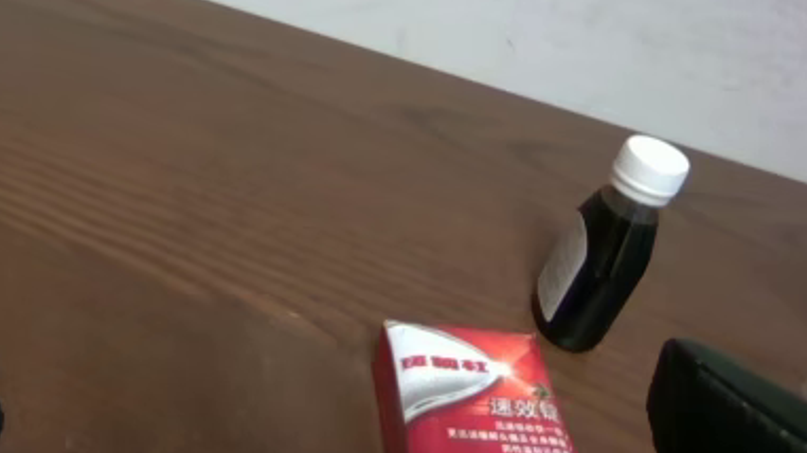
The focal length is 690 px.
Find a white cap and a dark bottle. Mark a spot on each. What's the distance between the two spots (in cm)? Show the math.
White cap: at (649, 166), depth ≈ 30.8 cm
Dark bottle: at (602, 252), depth ≈ 32.8 cm
Gap in the image plane ≈ 4.4 cm
Depth gap = 32.8 - 30.8 = 2.0 cm
Straight-line distance = √(gap in the image plane² + depth gap²) = √(4.4² + 2.0²) = 4.8 cm
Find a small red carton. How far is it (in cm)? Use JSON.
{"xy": [475, 430], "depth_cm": 25.4}
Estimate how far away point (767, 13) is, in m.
0.516
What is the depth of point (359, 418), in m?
0.293
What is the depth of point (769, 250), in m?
0.472
